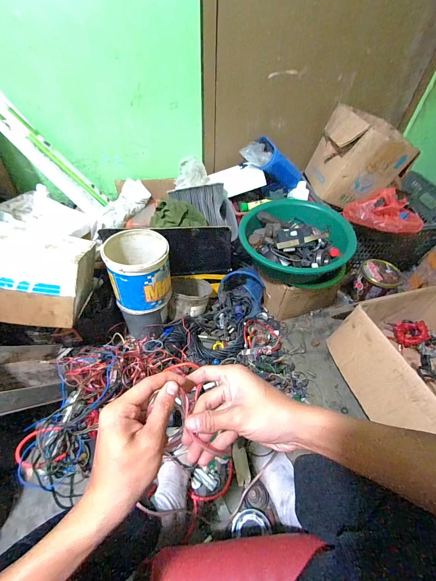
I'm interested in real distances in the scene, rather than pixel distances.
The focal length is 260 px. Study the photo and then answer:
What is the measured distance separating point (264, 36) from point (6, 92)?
2.637 feet

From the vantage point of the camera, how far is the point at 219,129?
97.0 centimetres

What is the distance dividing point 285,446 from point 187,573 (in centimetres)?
35.2

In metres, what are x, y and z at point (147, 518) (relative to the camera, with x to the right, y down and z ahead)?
(-0.132, 0.429, 0.479)

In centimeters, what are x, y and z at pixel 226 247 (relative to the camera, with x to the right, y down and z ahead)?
(2.9, -14.7, 87.6)

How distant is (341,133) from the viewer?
2.808ft

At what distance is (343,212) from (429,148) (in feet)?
3.037

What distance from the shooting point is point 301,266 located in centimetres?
80.0

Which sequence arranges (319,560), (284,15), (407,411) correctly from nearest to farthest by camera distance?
(319,560)
(407,411)
(284,15)

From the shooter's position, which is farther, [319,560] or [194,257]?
[194,257]

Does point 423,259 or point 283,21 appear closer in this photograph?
point 283,21

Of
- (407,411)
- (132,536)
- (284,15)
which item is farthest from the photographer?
(284,15)

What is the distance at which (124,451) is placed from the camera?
0.226m

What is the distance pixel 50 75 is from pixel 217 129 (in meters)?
0.538

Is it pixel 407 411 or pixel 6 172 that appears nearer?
pixel 407 411

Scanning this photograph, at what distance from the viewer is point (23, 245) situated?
2.016 ft

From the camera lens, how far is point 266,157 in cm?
91.1

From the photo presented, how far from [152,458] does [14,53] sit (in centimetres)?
107.1

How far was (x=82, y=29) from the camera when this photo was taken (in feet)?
2.319

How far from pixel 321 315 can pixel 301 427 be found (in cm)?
83.4

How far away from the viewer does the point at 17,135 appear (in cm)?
76.7

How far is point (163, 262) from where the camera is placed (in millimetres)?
714

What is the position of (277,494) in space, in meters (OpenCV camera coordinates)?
(0.137, 0.470, 0.588)
